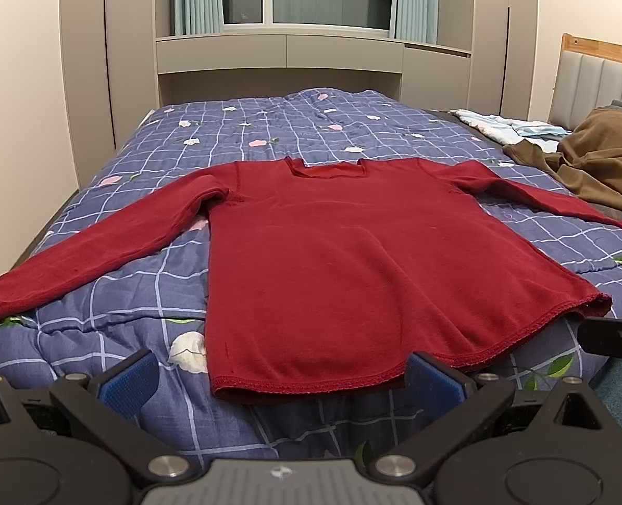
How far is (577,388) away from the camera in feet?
0.27

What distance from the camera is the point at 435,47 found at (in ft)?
6.64

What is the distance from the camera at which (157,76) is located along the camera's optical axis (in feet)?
5.93

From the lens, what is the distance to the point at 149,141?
920 millimetres

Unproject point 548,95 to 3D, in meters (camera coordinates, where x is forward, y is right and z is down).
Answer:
(2.083, 1.601, -1.049)

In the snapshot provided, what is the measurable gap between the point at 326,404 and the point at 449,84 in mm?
2346

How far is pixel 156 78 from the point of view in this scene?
181.0 cm

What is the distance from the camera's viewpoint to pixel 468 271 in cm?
38.3

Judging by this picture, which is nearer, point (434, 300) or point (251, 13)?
point (434, 300)

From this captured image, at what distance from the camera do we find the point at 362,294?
1.158ft

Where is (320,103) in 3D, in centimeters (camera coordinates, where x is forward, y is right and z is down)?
(141.5, 4.1, -57.0)

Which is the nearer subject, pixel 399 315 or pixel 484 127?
pixel 399 315

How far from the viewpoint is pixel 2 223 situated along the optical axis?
3.844ft

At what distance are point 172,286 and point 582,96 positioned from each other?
212.3cm

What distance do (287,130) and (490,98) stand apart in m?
1.86

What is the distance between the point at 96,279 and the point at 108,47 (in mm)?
1917

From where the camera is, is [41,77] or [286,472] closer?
[286,472]

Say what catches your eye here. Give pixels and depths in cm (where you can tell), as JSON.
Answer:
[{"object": "blue checked floral quilt", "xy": [154, 327], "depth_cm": 30.2}, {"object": "headboard", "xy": [618, 72]}, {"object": "brown garment", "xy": [618, 160]}, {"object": "dark red long-sleeved shirt", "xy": [331, 264], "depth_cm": 39.8}]
